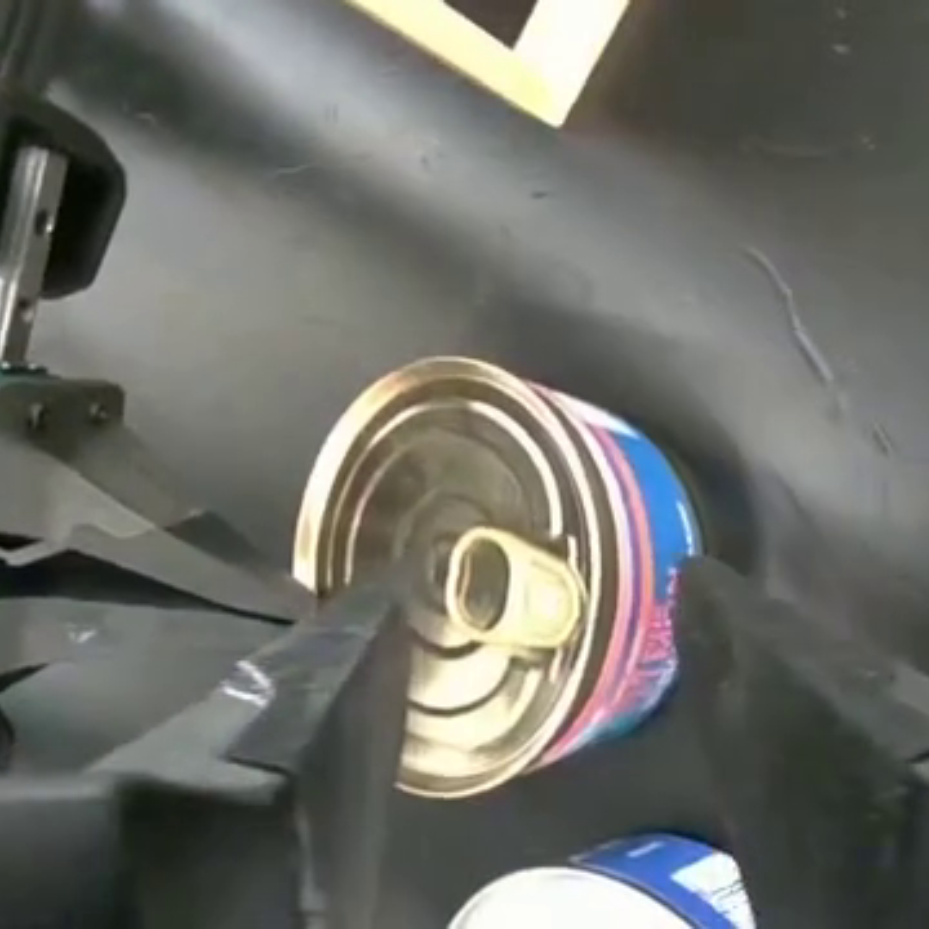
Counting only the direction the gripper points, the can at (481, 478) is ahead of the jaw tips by 5.3 centimeters.
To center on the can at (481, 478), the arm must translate left.
